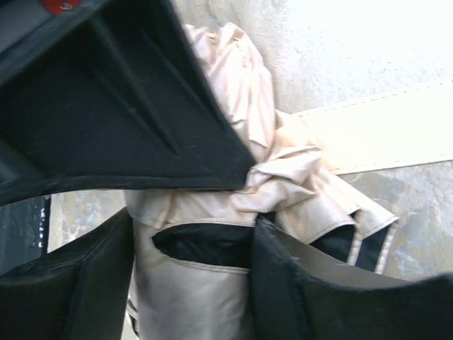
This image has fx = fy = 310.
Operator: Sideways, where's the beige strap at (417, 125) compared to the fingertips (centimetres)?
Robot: 8.9 centimetres to the right.
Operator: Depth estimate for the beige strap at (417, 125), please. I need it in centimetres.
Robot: ~11.7 centimetres.
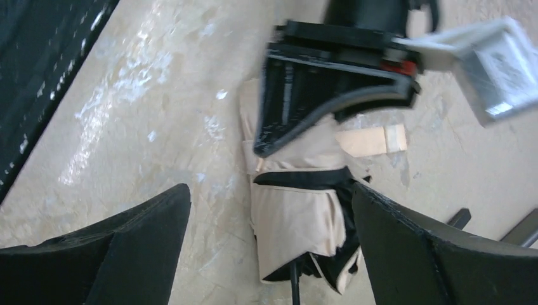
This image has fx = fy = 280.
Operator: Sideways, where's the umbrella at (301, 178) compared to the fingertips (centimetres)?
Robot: 2.3 centimetres to the right.
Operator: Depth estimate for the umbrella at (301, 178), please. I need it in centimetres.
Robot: ~20.9 centimetres.
